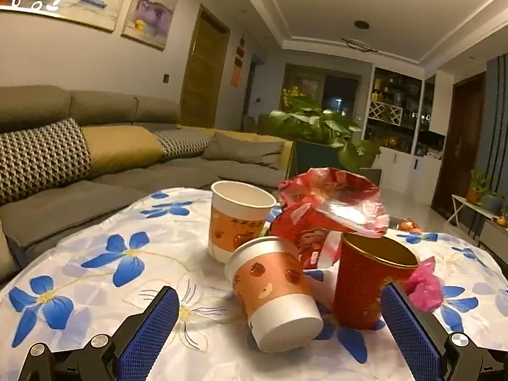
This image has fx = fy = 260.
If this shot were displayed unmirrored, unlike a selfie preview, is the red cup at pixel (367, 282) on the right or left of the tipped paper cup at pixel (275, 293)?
right
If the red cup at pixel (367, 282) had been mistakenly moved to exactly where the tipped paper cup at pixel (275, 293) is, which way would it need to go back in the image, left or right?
right
